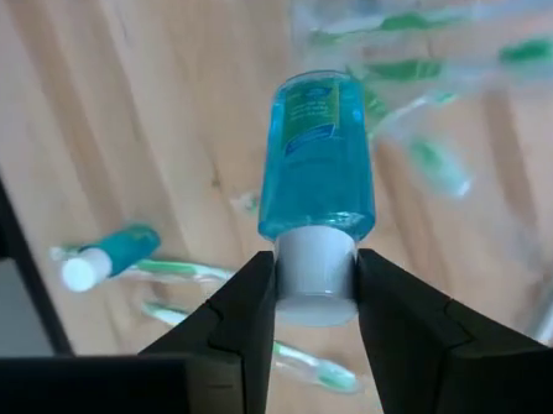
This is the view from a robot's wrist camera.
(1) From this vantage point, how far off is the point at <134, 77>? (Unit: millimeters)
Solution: About 314 mm.
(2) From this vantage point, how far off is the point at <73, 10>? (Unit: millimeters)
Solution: About 311 mm.
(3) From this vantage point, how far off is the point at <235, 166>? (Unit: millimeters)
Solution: About 316 mm.
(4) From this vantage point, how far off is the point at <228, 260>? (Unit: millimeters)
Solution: About 332 mm.
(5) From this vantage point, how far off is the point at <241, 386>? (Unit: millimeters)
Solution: About 61 mm.
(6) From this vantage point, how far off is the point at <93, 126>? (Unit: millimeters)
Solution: About 327 mm.
